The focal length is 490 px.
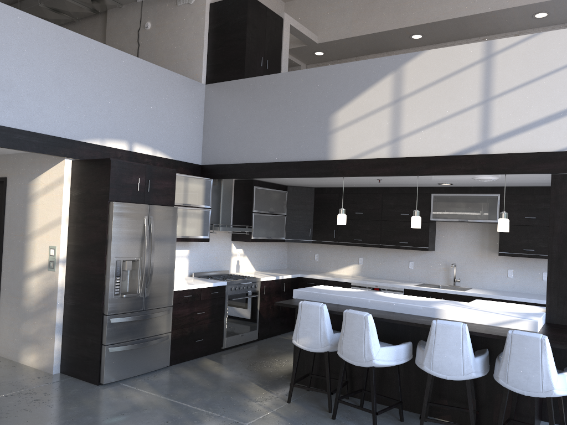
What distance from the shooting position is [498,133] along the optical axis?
4.65 m

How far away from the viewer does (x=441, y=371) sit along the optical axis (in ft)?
12.3

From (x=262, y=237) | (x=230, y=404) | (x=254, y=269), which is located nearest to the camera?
(x=230, y=404)

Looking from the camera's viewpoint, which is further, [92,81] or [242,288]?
[242,288]

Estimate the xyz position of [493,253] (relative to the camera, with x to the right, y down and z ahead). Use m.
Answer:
(2.91, 0.47, 6.79)

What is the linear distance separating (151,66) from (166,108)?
513mm

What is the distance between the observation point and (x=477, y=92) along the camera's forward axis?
476 cm

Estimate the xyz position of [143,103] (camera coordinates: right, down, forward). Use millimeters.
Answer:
(-1655, -1384, 5811)

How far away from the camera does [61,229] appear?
4989 millimetres

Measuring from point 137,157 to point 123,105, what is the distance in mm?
607

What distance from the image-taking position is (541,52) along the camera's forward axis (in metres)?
4.48

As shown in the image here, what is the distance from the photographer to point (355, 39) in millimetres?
7715

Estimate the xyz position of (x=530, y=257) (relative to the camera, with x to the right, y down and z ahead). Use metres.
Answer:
(3.14, 0.47, 6.25)

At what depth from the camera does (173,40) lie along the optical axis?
7.03m

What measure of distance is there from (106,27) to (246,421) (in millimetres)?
6606

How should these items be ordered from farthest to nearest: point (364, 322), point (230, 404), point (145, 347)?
point (145, 347) → point (230, 404) → point (364, 322)

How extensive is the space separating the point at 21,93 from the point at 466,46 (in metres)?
4.29

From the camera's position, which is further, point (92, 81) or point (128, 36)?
point (128, 36)

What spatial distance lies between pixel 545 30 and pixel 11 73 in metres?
6.76

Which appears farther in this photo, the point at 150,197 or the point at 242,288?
the point at 242,288

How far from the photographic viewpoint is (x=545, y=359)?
133 inches

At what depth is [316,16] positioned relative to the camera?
7.98 metres

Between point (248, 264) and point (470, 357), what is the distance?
14.6 ft
